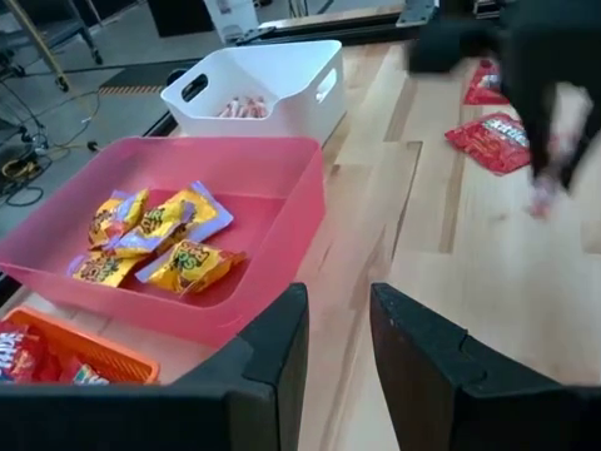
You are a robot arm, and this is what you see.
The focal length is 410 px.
Horizontally, the pink basket at <262, 173> is offset from the gripper to the left.
Horizontally, the red candy packet at <490, 138> is offset from the gripper to the right.
Horizontally, the yellow packet at <194, 263> is offset from the gripper to the left.
